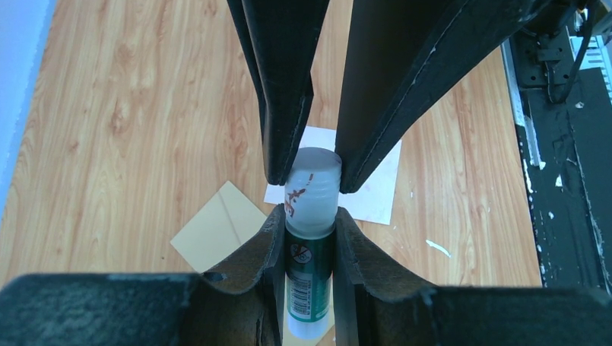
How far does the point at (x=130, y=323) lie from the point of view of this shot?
3.1 centimeters
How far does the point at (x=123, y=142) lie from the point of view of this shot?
48.0 centimeters
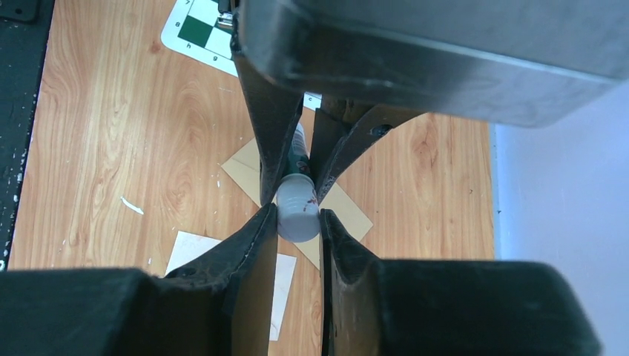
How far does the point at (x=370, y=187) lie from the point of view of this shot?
50.5 centimeters
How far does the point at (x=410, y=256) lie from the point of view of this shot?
51.5 centimeters
